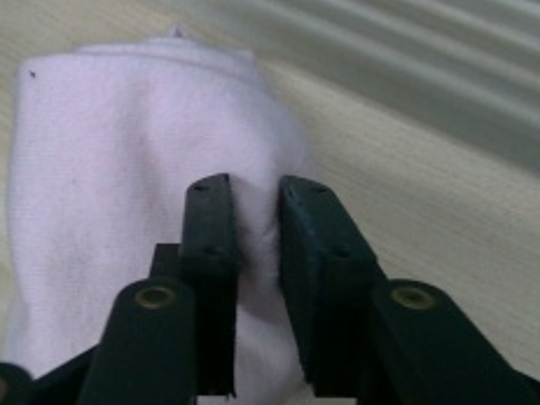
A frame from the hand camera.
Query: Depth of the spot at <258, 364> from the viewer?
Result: About 9.8 centimeters.
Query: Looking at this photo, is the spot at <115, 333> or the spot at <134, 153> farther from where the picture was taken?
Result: The spot at <134, 153>.
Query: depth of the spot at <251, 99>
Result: About 9.9 centimeters.
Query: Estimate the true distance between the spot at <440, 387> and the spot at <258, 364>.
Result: About 4.7 centimeters.
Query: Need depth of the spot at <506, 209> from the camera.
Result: About 12.5 centimeters.
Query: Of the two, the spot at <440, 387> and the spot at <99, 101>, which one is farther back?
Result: The spot at <99, 101>.
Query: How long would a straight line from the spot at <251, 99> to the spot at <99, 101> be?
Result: About 2.9 centimeters.
